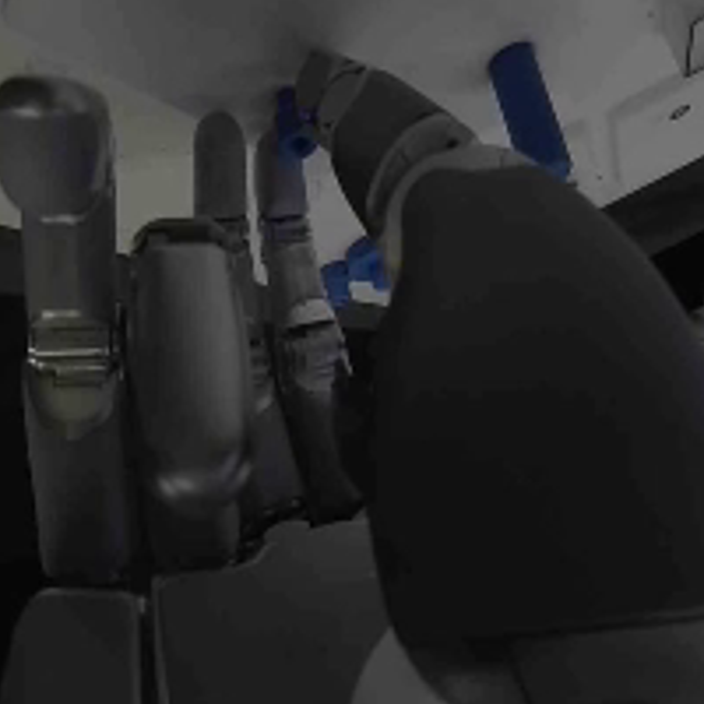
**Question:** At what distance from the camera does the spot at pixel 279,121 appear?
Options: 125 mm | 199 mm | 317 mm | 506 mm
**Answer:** 125 mm

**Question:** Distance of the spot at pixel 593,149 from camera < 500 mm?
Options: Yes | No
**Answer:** Yes

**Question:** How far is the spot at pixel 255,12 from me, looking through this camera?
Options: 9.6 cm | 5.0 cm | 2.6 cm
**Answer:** 9.6 cm

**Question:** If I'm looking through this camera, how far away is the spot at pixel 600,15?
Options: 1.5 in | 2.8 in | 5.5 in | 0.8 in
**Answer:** 5.5 in

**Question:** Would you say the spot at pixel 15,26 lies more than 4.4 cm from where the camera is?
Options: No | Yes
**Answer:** Yes

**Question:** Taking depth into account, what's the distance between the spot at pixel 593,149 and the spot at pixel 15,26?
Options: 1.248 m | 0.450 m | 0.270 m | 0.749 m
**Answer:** 0.270 m

